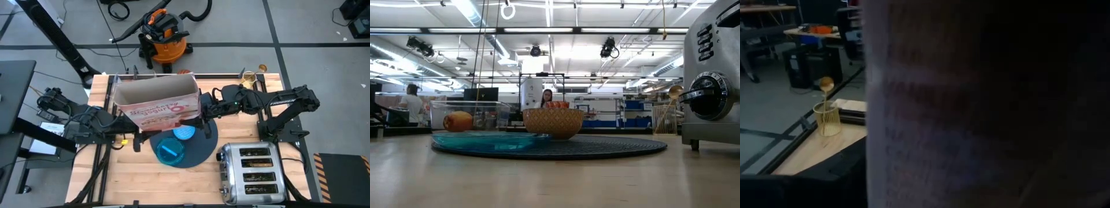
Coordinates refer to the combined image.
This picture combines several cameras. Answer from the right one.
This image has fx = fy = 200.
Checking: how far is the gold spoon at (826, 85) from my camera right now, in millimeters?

It's about 699 millimeters away.

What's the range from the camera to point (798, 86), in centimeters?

Approximately 286.0 centimeters.

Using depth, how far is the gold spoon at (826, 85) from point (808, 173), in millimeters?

My estimate is 719 millimeters.

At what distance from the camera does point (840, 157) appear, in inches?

I'd estimate 2.8 inches.

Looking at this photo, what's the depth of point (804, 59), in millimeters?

Roughly 2702 millimeters.

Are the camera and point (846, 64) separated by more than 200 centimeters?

yes

